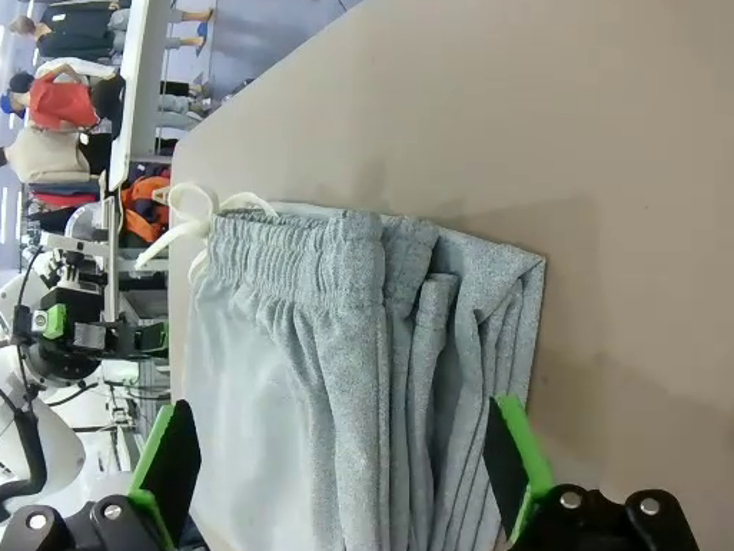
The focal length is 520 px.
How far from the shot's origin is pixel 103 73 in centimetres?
346.5

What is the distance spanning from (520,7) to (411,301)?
0.133 m

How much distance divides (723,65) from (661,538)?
0.433 feet

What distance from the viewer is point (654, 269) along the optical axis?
0.149m

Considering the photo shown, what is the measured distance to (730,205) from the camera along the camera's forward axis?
12.6 cm

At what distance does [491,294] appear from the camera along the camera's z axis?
0.202m

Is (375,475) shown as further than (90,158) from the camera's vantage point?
No

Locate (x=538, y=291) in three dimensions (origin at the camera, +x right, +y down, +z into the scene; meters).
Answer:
(0.065, 0.006, 0.190)

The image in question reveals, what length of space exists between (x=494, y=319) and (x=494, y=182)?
57 mm

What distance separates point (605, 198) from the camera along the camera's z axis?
0.540 ft

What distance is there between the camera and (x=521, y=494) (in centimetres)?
10.5

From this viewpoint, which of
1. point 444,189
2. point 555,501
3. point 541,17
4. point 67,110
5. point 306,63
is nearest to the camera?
point 555,501

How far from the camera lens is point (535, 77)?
0.615ft

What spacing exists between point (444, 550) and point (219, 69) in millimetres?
3885

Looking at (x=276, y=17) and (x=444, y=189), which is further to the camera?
(x=276, y=17)

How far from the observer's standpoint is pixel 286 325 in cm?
24.3

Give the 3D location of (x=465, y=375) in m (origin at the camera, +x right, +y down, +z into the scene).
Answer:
(0.040, 0.040, 0.206)

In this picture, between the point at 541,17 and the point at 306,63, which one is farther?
the point at 306,63

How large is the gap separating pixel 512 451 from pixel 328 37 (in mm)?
303

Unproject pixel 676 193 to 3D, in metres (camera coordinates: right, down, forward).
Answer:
(0.097, -0.025, 0.142)

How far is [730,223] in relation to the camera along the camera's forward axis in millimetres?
126

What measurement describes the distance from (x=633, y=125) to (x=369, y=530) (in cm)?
18.1

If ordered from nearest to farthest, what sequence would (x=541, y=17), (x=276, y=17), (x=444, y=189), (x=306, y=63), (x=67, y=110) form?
(x=541, y=17) → (x=444, y=189) → (x=306, y=63) → (x=276, y=17) → (x=67, y=110)
